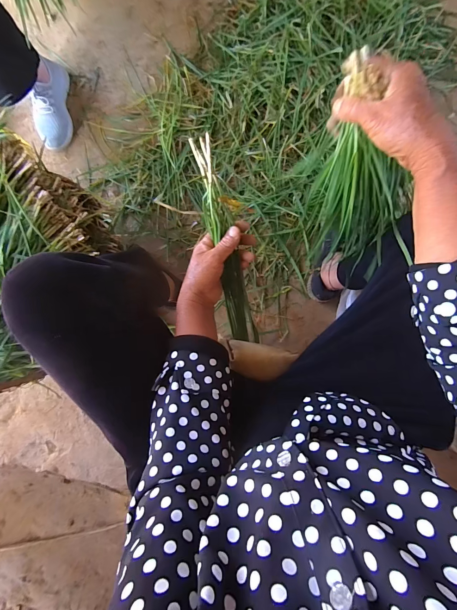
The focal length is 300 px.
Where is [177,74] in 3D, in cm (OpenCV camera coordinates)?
(-13.6, -61.6, 79.4)

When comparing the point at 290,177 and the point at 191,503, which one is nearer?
the point at 191,503

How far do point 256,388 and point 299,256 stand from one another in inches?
17.59

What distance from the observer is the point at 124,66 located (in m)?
0.81

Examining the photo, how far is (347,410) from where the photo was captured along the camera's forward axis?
0.35 metres

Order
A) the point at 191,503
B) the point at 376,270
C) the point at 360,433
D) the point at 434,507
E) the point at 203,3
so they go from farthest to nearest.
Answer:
1. the point at 203,3
2. the point at 376,270
3. the point at 360,433
4. the point at 191,503
5. the point at 434,507

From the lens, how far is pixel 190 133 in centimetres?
77.7

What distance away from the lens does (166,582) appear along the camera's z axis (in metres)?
0.22

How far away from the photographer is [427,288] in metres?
0.30

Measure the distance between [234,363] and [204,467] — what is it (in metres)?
0.18

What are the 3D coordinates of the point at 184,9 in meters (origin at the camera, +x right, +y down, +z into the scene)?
(-0.119, -0.805, 0.806)

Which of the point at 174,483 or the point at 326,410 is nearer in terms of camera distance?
the point at 174,483

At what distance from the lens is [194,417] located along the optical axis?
0.35m

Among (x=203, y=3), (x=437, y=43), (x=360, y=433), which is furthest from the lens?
(x=203, y=3)

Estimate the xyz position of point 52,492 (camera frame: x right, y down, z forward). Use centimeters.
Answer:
(-63.3, 67.1, 106.3)

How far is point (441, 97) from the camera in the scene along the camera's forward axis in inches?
29.47

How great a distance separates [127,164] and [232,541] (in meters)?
0.85

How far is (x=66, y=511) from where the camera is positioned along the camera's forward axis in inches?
43.18

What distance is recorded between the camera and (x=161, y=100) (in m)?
0.81

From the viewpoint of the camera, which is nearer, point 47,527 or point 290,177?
point 290,177

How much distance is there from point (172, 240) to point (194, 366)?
508 millimetres

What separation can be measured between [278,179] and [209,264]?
0.46m

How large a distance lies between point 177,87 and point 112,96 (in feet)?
0.63
